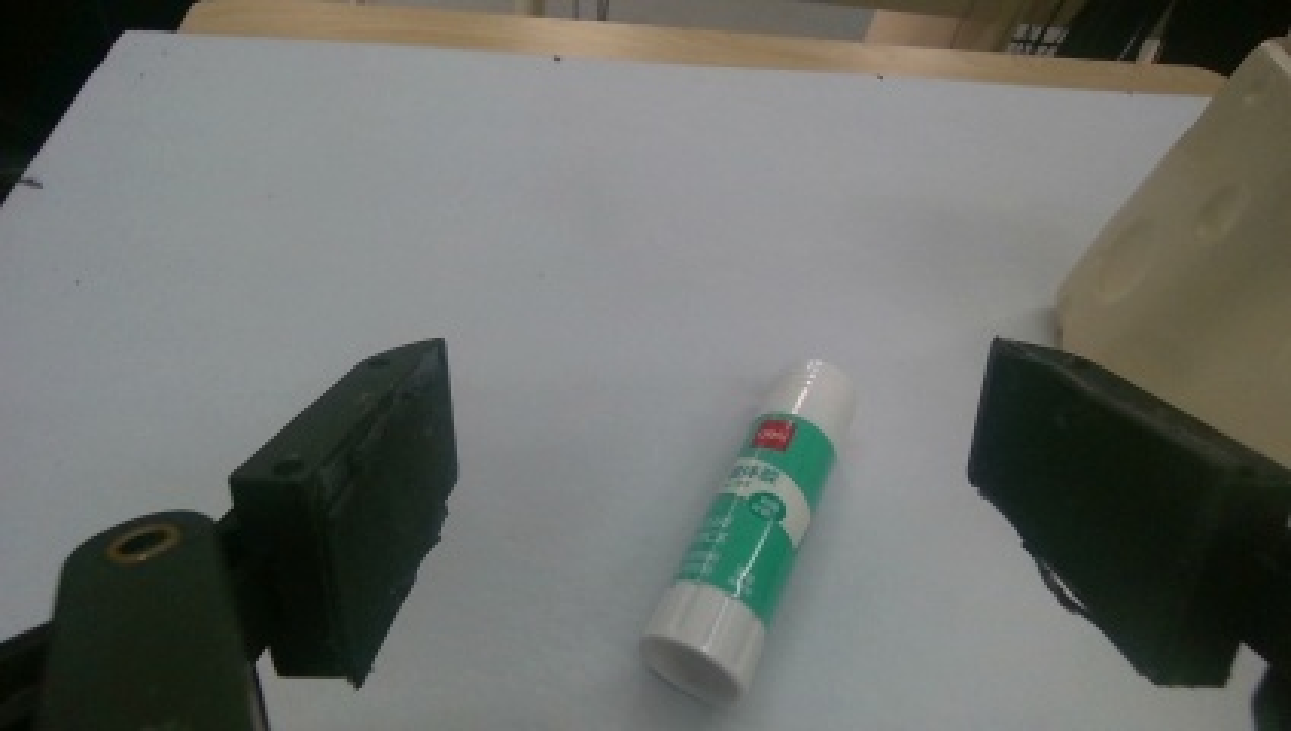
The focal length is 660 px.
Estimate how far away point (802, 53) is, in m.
0.47
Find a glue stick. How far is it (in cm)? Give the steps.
Location: (710, 619)
Edge pixels: (713, 506), (795, 547)
Size in the image = √((795 − 713)² + (547 − 506)²) = 92 px
Real size ≈ 2.1 cm
Depth = focal length × real size / size in the image = 660 × 2.1 / 92 = 15.1 cm
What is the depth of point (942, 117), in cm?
38.3
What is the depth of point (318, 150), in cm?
26.8
